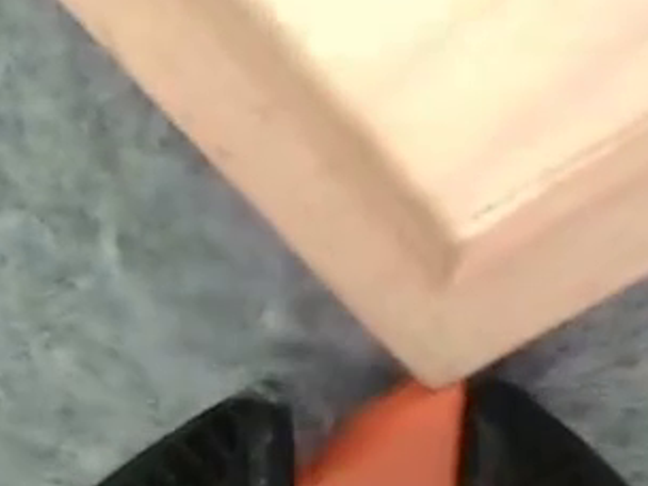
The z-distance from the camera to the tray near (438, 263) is 10.4 centimetres.
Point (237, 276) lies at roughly 11.5 centimetres from the camera.
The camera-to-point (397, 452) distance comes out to 11.2 centimetres.
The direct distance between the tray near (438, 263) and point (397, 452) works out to 2.4 centimetres.
